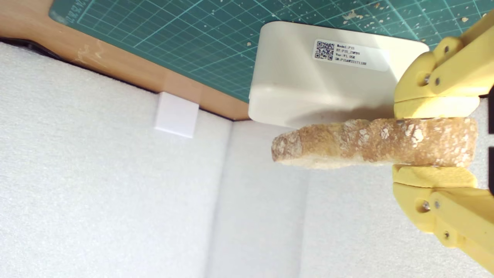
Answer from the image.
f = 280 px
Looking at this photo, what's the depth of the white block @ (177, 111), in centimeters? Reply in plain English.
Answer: The distance from the camera to the white block @ (177, 111) is 55 centimeters.
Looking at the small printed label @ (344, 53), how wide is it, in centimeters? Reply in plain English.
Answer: The small printed label @ (344, 53) is approximately 2 centimeters in width.
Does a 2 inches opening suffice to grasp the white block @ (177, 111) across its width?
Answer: nope
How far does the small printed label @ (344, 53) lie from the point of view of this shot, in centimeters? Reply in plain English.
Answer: The small printed label @ (344, 53) lies at roughly 24 centimeters from the camera.
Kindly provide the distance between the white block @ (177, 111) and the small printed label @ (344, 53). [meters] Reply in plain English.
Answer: The white block @ (177, 111) and the small printed label @ (344, 53) are 0.37 meters apart.
